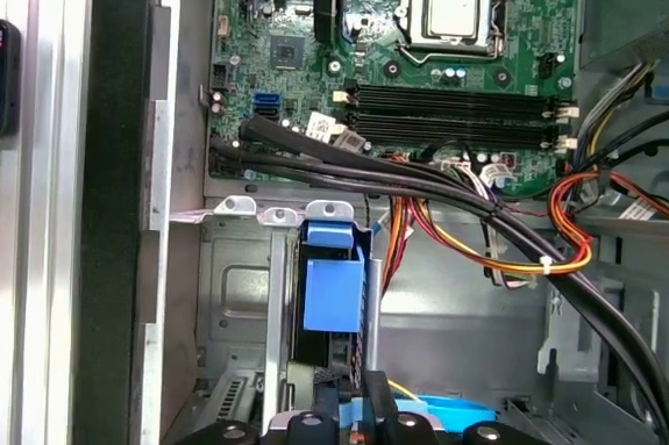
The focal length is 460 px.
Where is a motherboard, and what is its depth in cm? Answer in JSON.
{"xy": [378, 38], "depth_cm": 30.8}
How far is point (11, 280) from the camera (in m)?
0.322
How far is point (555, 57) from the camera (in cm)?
30.4
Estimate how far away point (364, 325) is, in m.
0.179
